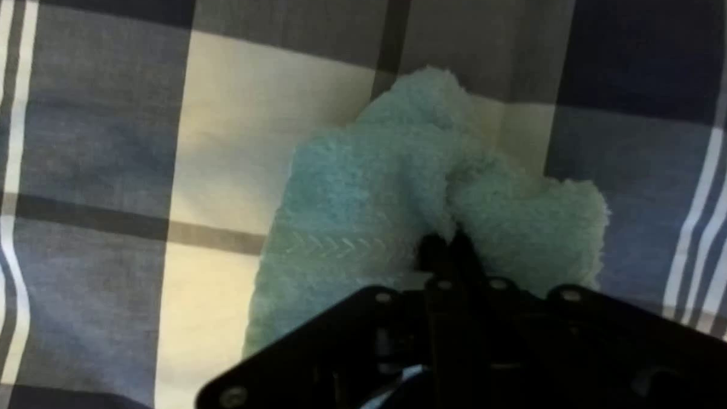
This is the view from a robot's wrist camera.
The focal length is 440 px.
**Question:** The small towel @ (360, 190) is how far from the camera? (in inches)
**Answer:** 6.3 in from the camera.

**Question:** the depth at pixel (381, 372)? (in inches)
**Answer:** Roughly 4.8 in.

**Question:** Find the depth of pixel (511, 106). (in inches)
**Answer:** 7.1 in, roughly.

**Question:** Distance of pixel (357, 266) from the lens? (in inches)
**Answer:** The depth is 6.2 in.

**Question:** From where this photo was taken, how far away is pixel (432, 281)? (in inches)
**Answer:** The depth is 5.1 in.

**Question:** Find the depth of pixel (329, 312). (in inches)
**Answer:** Maybe 4.4 in.

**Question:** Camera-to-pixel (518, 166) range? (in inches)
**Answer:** Depth: 6.3 in.

